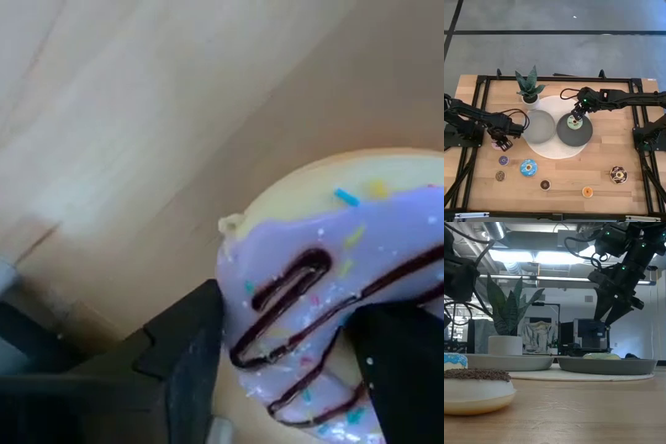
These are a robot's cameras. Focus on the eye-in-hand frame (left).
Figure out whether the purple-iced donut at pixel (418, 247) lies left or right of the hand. right
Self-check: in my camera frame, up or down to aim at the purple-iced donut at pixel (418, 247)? up
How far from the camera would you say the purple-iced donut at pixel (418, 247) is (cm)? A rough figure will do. 8 cm
